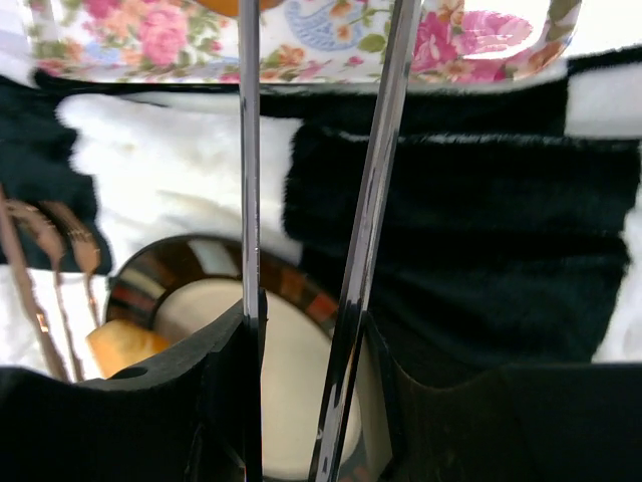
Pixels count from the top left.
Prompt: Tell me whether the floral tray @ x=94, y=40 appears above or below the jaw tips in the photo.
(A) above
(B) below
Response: (A) above

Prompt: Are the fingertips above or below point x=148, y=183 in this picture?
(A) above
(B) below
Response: (B) below

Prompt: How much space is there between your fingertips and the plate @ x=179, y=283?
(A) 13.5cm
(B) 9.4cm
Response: (A) 13.5cm

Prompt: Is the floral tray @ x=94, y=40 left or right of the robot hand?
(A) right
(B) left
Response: (B) left

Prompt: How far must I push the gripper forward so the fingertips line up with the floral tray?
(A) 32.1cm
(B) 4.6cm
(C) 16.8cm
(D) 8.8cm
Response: (C) 16.8cm

